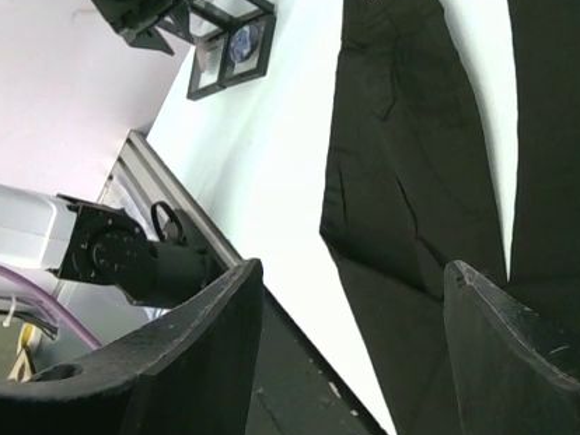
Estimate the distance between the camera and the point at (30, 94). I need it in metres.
0.704 m
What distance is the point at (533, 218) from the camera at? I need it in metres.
0.314 m
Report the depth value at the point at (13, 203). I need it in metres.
0.433 m
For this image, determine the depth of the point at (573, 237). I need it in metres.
0.293 m
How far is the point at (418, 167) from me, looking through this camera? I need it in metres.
0.372 m
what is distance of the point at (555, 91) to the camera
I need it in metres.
0.323 m
